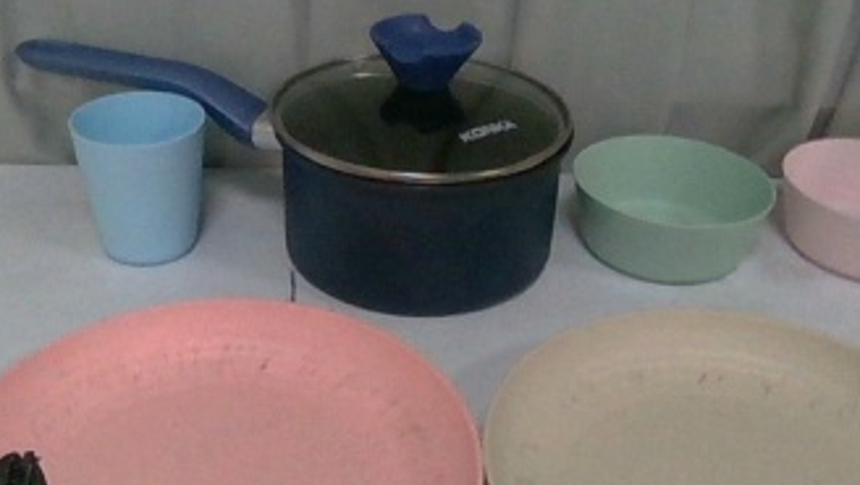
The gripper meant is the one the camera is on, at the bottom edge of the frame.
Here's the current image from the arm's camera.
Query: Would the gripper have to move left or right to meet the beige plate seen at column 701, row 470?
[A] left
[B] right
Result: B
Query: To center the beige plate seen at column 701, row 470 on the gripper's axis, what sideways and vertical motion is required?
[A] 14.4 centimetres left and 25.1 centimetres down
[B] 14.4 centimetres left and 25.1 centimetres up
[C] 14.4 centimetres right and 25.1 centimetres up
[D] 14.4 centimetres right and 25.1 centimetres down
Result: D
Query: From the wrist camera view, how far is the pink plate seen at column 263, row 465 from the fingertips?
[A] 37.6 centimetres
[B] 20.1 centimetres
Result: A
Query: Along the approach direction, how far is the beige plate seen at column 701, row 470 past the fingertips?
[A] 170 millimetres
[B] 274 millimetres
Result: B
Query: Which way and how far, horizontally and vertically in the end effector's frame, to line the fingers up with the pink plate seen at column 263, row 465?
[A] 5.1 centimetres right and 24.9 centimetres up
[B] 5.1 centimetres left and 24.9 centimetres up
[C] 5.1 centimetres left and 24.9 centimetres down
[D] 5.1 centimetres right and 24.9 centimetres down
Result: C
